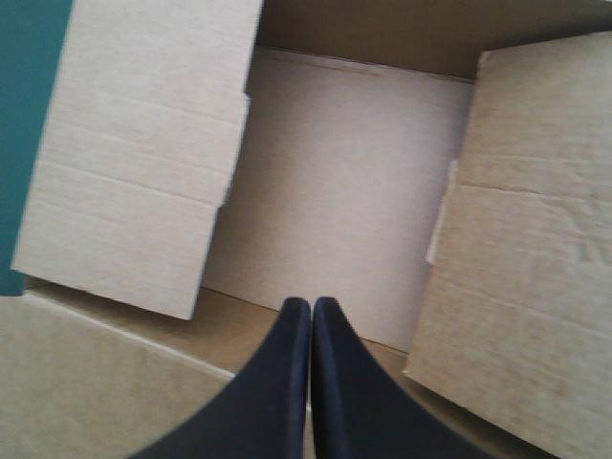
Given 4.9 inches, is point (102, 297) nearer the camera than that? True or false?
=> False
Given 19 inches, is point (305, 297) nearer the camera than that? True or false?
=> True
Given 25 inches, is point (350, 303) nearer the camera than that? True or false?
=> True
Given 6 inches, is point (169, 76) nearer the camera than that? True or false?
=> False
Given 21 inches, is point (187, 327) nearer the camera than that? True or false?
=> True
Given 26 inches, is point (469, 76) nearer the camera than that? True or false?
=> True
